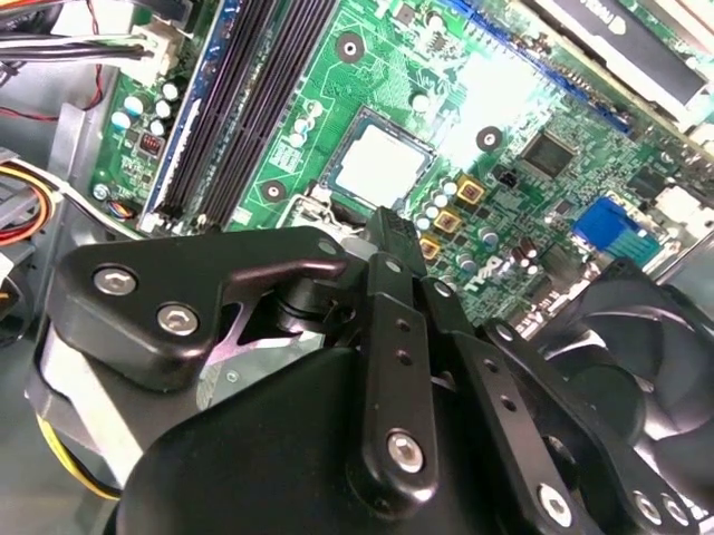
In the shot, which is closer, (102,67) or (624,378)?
(624,378)

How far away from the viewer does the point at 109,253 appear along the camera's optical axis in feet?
0.251

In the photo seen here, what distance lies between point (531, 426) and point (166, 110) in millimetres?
180

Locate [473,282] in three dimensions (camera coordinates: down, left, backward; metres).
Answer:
(0.010, -0.066, -0.249)

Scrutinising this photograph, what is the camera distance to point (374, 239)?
0.499 ft

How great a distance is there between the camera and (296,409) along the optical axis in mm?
70

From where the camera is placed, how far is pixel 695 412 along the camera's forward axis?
0.137 metres

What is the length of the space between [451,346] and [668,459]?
0.097 m

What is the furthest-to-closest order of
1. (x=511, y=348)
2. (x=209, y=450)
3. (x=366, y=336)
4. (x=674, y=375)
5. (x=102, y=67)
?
(x=102, y=67) → (x=674, y=375) → (x=511, y=348) → (x=366, y=336) → (x=209, y=450)

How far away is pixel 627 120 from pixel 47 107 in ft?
0.824

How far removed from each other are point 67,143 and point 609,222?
26.2 centimetres

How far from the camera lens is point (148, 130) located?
0.195 meters

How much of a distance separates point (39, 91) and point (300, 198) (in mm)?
130

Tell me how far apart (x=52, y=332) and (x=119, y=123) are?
5.93 inches

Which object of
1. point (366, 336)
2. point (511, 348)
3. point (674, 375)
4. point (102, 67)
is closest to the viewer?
point (366, 336)

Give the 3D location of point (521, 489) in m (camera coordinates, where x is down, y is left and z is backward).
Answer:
(0.034, -0.025, -0.066)

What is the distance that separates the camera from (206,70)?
0.551 feet

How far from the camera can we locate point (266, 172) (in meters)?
0.213

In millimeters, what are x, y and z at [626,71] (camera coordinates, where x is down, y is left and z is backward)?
(-54, -76, -123)

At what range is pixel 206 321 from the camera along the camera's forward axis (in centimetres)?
7.5

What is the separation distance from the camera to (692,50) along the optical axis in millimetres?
173

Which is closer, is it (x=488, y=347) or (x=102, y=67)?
(x=488, y=347)

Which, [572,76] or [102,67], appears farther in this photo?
[102,67]
